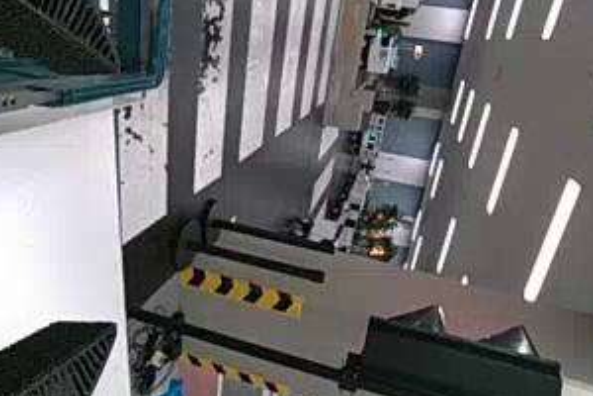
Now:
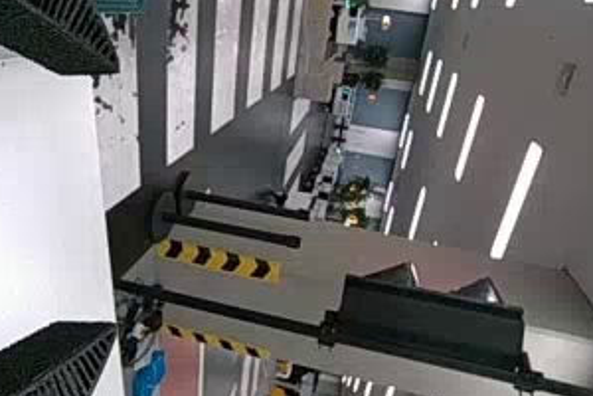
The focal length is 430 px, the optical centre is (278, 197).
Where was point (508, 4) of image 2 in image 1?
[545, 37]
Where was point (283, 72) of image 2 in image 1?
[313, 100]
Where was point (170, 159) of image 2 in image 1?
[198, 187]
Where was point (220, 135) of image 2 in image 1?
[247, 163]
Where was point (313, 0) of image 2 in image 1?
[345, 31]
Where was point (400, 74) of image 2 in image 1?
[431, 102]
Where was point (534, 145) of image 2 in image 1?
[572, 182]
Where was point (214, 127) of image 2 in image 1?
[242, 156]
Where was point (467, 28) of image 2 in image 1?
[501, 60]
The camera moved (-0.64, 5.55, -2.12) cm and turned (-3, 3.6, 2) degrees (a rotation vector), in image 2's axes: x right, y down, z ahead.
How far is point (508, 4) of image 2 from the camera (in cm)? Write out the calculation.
In image 1: (545, 37)
Lens distortion: small
Without the rotation = (545, 37) rotated by (3, -3.6, -2) degrees = (508, 8)
Parallax in y = 8 - 4 = 4 px, too small to triangulate
Estimated depth ~ 551.8 cm
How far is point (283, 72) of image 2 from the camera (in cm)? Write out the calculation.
In image 1: (313, 100)
Lens distortion: small
Without the rotation = (313, 100) rotated by (3, -3.6, -2) degrees = (282, 76)
Parallax in y = 76 - 72 = 4 px, too small to triangulate
Estimated depth ~ 549.5 cm
